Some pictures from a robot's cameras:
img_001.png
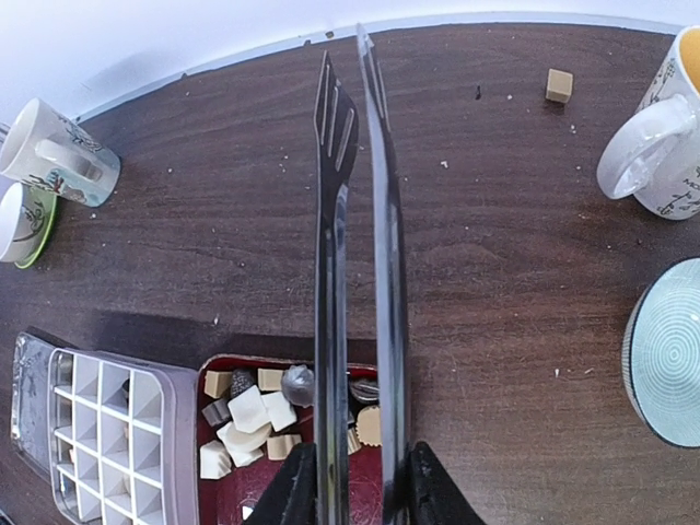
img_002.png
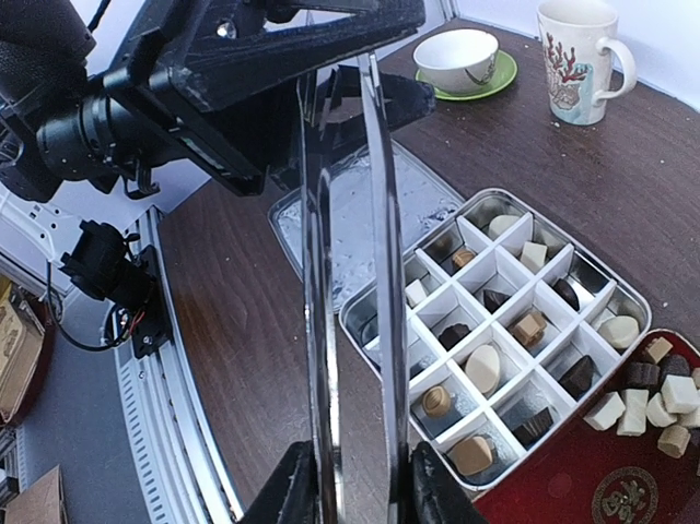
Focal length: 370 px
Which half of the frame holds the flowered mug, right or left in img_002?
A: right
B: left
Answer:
A
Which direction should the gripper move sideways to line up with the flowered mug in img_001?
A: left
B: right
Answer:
A
